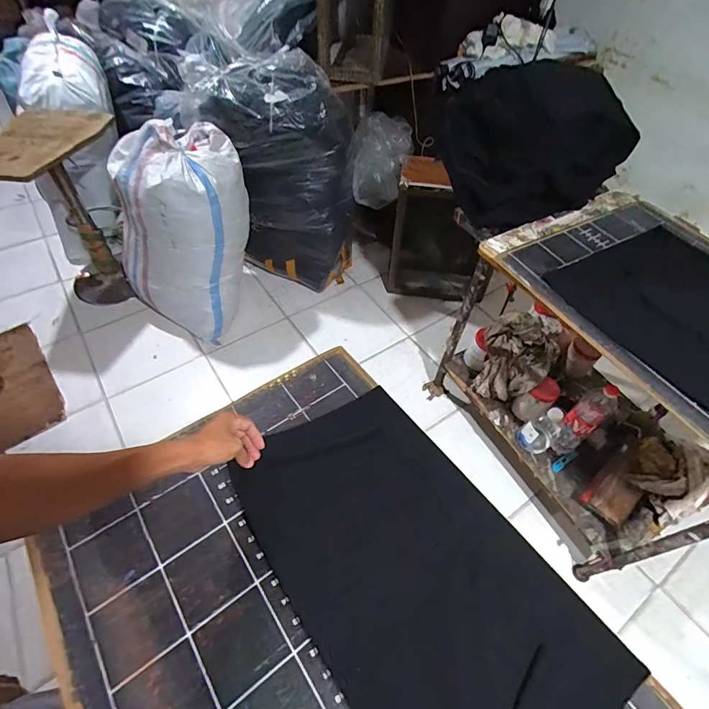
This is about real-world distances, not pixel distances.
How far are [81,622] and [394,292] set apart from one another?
176.7cm

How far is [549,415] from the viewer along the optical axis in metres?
1.237

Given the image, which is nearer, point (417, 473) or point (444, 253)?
point (417, 473)

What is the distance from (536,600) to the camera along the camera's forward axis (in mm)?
548

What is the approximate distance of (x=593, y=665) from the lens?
0.506 metres

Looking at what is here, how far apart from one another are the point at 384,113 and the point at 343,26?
0.426 meters

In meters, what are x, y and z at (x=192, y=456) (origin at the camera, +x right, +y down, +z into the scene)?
(-0.210, 0.133, 0.526)

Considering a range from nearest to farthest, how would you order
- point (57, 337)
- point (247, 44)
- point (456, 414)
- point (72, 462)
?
point (72, 462) < point (456, 414) < point (247, 44) < point (57, 337)

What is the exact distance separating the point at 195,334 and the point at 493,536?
1.595 m

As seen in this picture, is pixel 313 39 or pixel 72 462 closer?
pixel 72 462

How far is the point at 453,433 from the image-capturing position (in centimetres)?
154.7

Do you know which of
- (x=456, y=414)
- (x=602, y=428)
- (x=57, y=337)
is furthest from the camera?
(x=57, y=337)

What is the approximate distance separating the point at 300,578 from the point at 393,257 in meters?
1.615

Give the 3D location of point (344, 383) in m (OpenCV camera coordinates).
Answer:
(-0.020, 0.057, 0.794)

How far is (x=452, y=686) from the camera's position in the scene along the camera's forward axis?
1.681 feet

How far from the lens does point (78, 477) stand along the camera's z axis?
40.8cm

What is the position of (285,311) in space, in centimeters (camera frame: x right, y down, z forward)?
(-33.6, -20.7, 196.7)

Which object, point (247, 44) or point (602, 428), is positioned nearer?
point (602, 428)

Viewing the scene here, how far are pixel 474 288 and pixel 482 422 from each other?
621 mm

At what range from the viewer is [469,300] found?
1.247 meters

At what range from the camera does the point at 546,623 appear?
0.532 metres

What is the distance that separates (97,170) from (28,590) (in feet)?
6.332

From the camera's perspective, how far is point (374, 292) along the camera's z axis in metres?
2.070
